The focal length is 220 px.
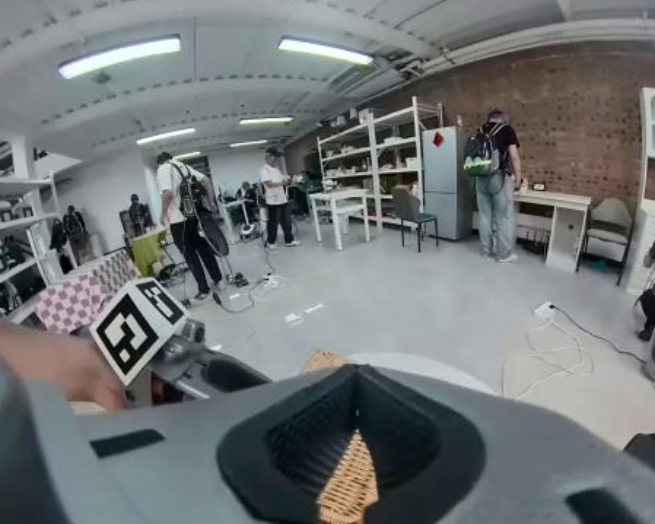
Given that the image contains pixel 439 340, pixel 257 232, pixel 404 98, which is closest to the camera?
pixel 439 340

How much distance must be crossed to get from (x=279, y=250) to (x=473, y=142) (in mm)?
3082

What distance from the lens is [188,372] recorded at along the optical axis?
18.1 centimetres

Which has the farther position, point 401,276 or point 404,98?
point 404,98

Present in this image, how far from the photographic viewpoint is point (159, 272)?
3.14m

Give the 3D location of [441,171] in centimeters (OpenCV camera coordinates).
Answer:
(144.4, -117.6, 246.6)

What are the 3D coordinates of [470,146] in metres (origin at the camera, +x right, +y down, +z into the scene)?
(1.349, -1.120, 1.691)

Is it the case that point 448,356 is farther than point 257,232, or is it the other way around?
point 257,232

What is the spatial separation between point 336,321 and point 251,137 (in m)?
6.09

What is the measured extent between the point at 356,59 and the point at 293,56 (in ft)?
3.41

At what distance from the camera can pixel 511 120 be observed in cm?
183.8

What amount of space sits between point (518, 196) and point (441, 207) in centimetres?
102.5

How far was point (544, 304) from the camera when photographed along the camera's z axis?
1181mm

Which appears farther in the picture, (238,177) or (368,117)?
(238,177)

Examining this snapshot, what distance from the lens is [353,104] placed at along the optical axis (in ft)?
13.63

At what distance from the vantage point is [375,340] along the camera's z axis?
1.40 m

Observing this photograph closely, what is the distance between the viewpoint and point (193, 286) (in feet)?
8.94

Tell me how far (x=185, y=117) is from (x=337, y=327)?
5.37 meters

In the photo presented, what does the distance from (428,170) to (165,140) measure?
6.49m

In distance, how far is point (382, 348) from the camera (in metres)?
1.33

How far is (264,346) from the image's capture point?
1541mm

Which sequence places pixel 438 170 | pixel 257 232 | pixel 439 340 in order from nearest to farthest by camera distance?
pixel 439 340
pixel 438 170
pixel 257 232

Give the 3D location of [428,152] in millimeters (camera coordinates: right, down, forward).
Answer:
(1300, -1456, 2518)
